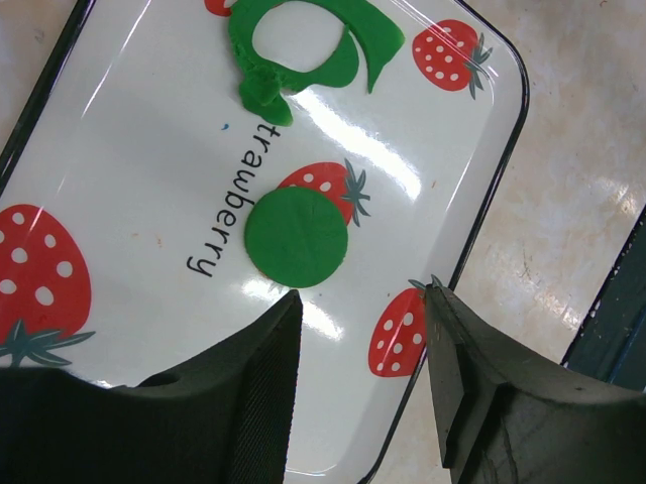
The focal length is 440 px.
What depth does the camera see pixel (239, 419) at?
71 mm.

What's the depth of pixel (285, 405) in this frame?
111 mm.

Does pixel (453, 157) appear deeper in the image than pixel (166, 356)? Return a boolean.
True

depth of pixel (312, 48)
264 mm.

